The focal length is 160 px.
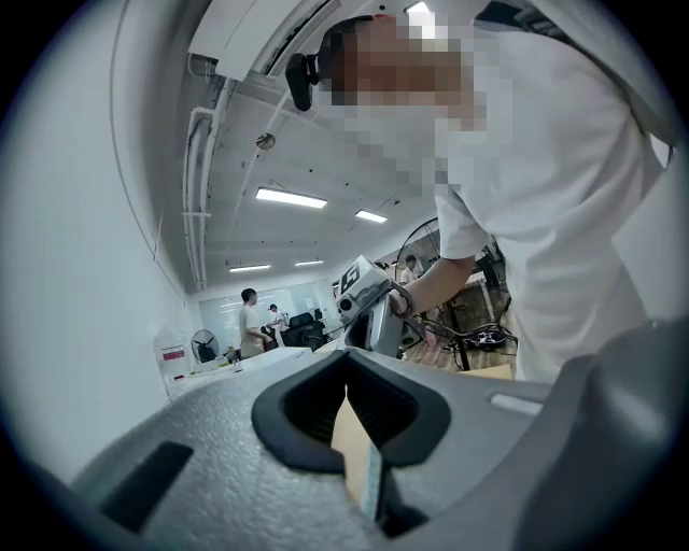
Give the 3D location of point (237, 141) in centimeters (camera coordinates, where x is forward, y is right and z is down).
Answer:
(172.3, -156.3, -191.9)

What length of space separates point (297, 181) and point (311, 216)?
1433 mm

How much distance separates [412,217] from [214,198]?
5571mm

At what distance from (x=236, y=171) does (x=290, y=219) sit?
6.697 ft

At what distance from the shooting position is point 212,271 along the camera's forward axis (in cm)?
431.9

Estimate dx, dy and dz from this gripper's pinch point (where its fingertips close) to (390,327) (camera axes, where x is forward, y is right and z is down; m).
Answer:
(0.058, 0.042, 0.007)

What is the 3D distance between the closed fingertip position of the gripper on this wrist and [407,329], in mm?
136

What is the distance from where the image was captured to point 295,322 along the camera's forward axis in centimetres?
229.6

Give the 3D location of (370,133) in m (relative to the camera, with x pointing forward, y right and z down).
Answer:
(2.292, 0.458, -2.409)

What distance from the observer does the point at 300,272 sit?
6235 mm

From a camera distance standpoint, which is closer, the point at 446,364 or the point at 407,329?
the point at 407,329

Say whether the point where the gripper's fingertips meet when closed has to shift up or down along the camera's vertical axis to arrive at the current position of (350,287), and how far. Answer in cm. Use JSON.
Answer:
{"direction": "up", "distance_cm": 3.0}

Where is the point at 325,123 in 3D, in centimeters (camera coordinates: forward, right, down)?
(187.6, -27.6, -219.9)

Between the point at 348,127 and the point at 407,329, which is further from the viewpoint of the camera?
the point at 348,127

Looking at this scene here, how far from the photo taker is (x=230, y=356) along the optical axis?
367.4cm

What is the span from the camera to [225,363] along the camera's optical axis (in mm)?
2007

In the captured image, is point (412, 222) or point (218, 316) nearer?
point (218, 316)

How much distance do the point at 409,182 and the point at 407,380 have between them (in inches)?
195.04

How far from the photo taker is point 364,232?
6.06 meters

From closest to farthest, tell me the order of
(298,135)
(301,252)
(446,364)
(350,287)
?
(350,287), (446,364), (298,135), (301,252)

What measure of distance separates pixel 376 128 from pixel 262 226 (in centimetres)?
355.3

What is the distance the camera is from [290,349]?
627mm

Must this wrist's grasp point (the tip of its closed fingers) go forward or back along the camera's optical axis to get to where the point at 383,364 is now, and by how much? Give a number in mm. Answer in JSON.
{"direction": "back", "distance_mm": 25}

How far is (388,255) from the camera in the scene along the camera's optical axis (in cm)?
569.7

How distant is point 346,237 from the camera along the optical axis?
250.85 inches

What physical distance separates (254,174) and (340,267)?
450.0 centimetres

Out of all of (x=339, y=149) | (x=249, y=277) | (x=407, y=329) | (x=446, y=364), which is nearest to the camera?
(x=407, y=329)
